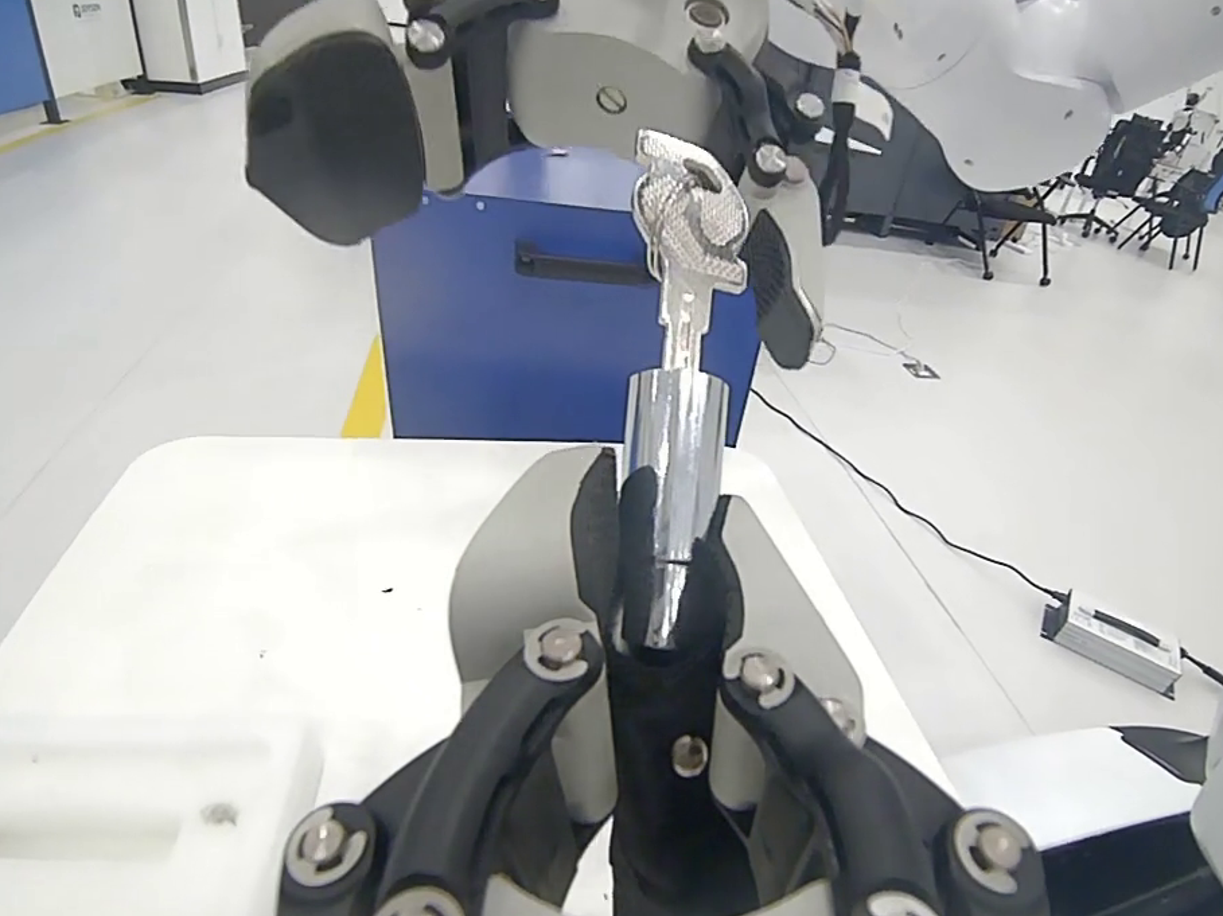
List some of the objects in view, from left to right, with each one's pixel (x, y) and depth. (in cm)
blue partition panel: [522, 303], 65.0 cm
office chair: [1016, 207], 409.6 cm

